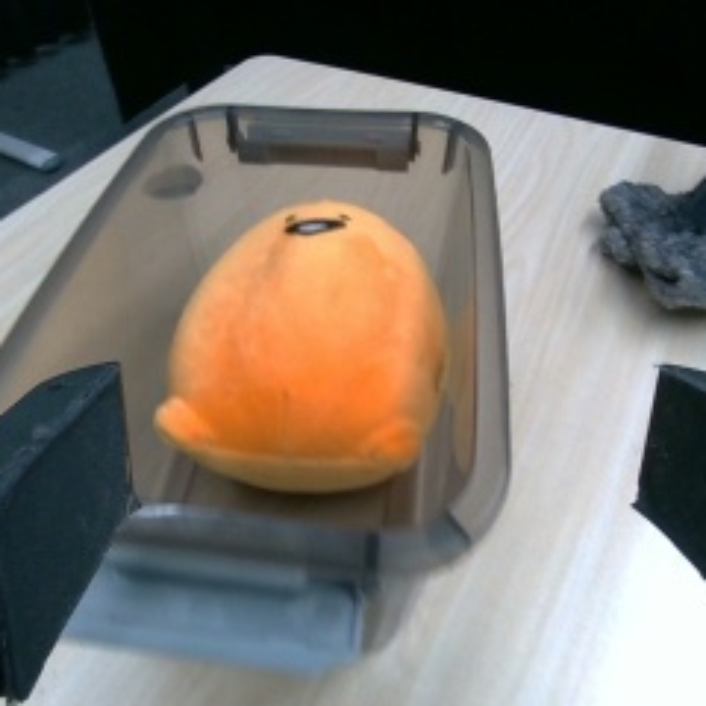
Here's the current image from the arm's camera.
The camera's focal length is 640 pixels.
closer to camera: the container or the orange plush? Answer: the container
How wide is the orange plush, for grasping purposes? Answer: ~117 millimetres
